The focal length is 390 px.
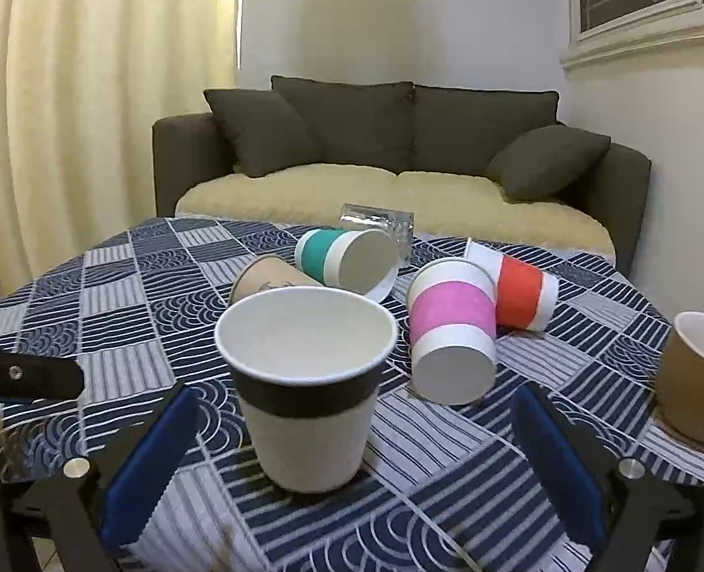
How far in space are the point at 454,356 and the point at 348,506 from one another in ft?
0.350

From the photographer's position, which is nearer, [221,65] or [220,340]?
[220,340]

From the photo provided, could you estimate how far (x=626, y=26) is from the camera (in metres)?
0.710

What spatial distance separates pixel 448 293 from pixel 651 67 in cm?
97.8

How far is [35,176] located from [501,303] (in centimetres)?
104.7

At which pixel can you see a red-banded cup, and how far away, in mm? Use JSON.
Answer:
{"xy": [521, 292], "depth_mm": 305}

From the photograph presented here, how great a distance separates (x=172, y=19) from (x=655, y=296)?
68.70 inches

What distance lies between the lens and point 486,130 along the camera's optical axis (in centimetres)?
119.9

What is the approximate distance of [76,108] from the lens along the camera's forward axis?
30.83 inches

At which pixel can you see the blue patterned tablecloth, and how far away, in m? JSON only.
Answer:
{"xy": [420, 525], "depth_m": 0.157}

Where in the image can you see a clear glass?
(379, 219)

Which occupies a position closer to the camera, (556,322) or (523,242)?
(556,322)

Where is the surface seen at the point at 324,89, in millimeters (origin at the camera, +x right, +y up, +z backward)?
(-100, 714, -1283)

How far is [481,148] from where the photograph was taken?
4.009 feet

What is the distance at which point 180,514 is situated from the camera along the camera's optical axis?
6.15 inches

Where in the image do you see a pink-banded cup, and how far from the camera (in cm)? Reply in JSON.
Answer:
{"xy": [451, 339], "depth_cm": 22.4}

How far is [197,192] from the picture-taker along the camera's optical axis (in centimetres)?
96.2

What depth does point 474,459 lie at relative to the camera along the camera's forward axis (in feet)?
0.643

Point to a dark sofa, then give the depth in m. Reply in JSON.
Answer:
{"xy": [401, 147], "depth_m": 1.312}

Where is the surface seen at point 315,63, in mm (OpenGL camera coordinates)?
(-148, 907, -1391)

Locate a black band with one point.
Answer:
(308, 390)

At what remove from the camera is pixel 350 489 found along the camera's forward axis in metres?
0.181

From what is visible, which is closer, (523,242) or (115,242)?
(115,242)
